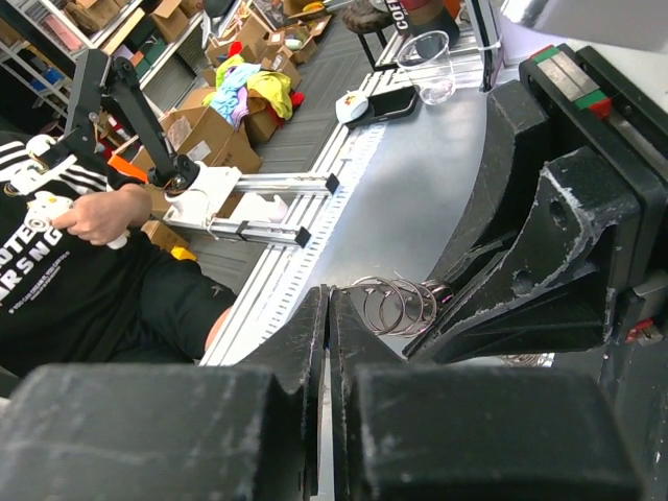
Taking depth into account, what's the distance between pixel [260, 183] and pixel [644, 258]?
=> Roughly 30.2 inches.
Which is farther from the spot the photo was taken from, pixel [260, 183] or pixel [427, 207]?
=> Pixel [260, 183].
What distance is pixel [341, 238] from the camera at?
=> Roughly 25.6 inches.
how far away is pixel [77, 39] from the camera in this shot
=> Roughly 103.5 inches.
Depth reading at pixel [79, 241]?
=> Roughly 31.2 inches.
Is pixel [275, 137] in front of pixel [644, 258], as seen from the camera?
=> No.
